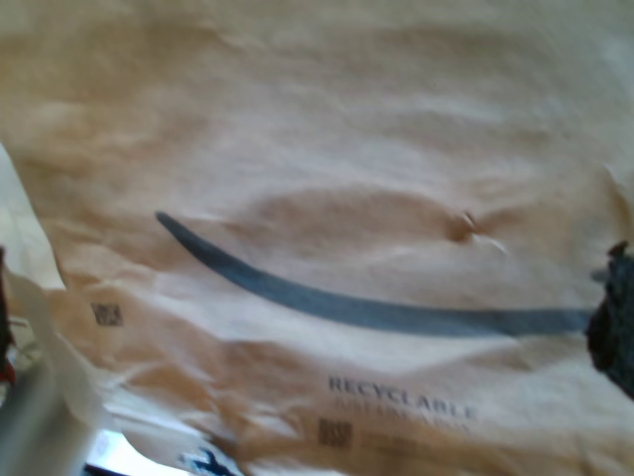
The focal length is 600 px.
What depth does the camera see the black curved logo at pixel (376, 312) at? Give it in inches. about 12.7 in
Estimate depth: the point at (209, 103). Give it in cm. about 25.7 cm
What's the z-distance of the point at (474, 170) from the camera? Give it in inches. about 9.8 in
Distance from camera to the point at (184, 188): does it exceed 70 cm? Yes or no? no
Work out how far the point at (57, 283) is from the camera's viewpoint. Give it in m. about 0.376 m
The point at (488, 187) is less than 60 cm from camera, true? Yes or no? yes
